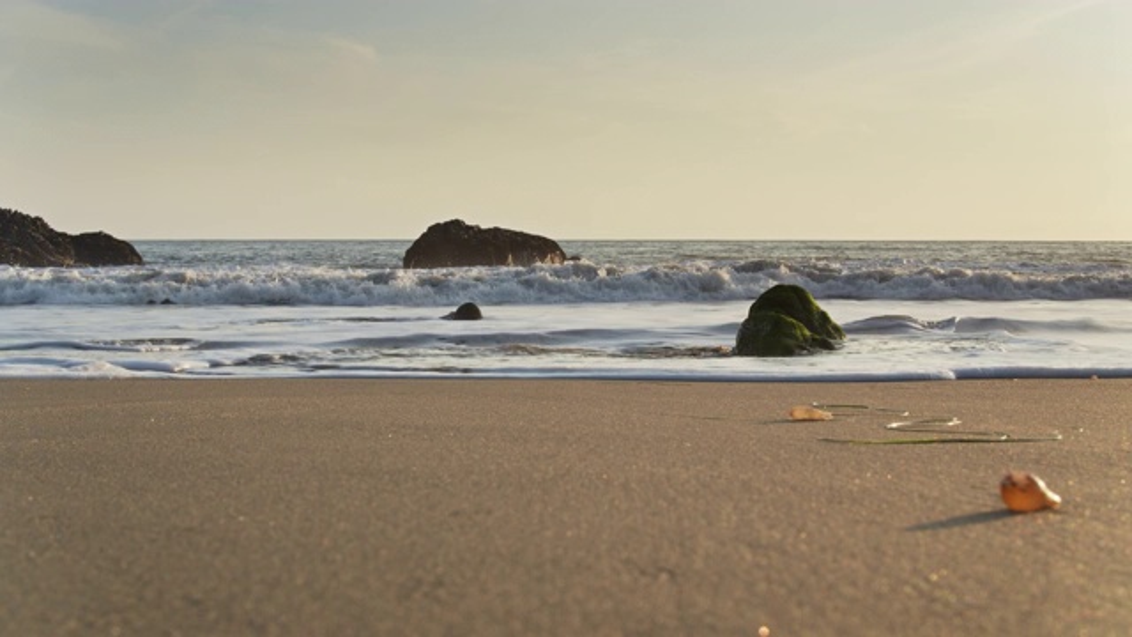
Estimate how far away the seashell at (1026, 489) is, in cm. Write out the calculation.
Edge pixels: (1000, 497), (1061, 497)
Actual size ≈ 11.1 cm
Size in the image = 1061 - 1000 = 61 px
Focal length ≈ 1090 px
Distance = focal length × actual size / size in the image = 1090 × 11.1 / 61 = 198.3 cm
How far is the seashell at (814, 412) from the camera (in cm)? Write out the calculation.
Edge pixels: (789, 414), (833, 414)
Actual size ≈ 14.0 cm
Size in the image = 833 - 789 = 44 px
Distance = focal length × actual size / size in the image = 1090 × 14.0 / 44 = 346.8 cm
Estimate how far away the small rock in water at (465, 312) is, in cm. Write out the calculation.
Edge pixels: (441, 317), (483, 317)
Actual size ≈ 40.8 cm
Size in the image = 483 - 441 = 42 px
Distance = focal length × actual size / size in the image = 1090 × 40.8 / 42 = 1058.9 cm
